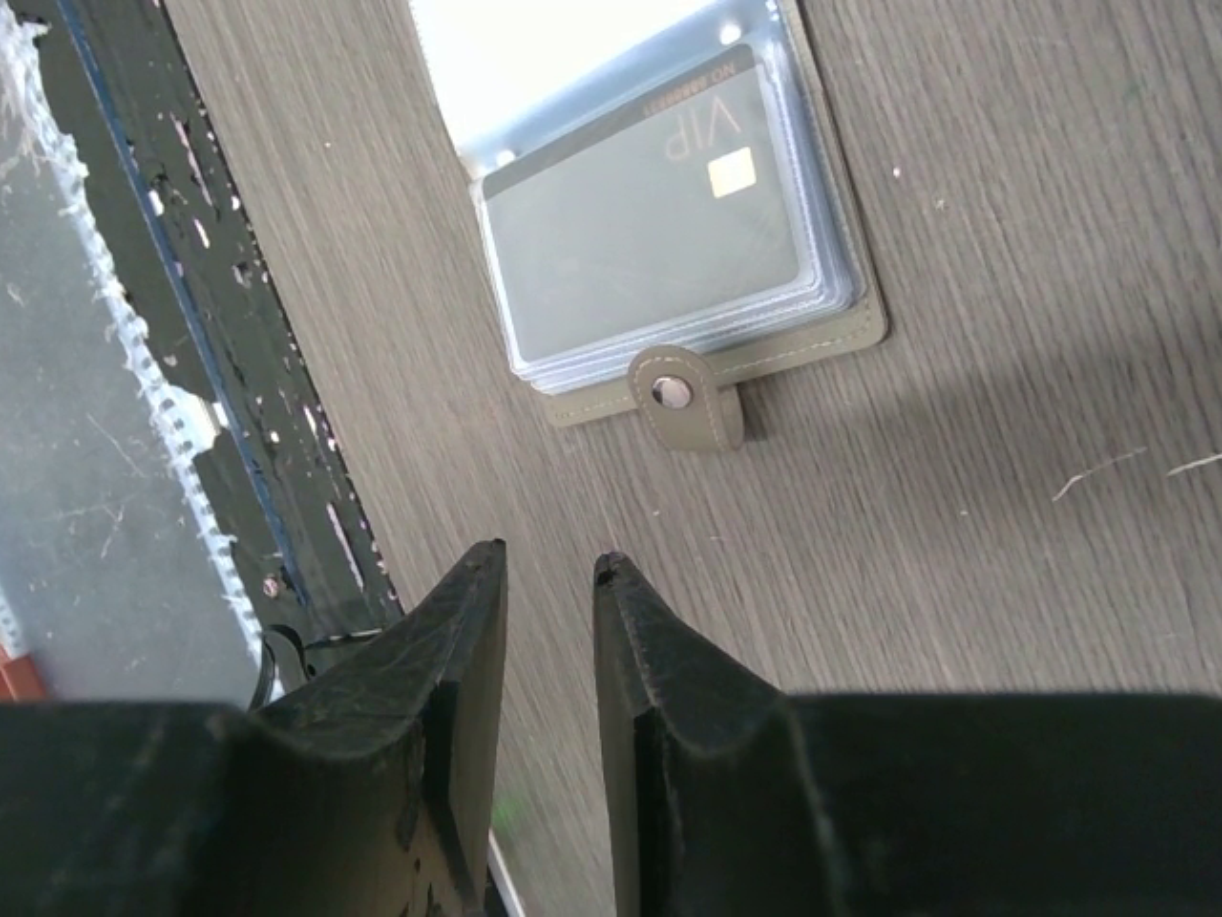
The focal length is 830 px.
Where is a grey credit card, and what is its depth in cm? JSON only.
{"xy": [636, 211], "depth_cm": 20.3}
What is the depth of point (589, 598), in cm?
27.0
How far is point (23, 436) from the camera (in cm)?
51.0
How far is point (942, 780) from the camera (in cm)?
3.3
